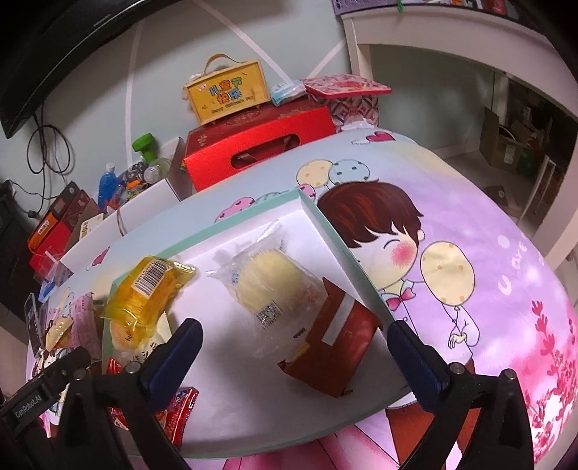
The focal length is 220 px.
### Measured from the camera, is the brown pack at (x=332, y=347) farther than the point at (x=220, y=207)?
no

### Quick one: depth of the point at (x=257, y=375)?
roughly 6.3 in

### What is the distance between the camera and the point at (x=241, y=401)?
roughly 5.9 in

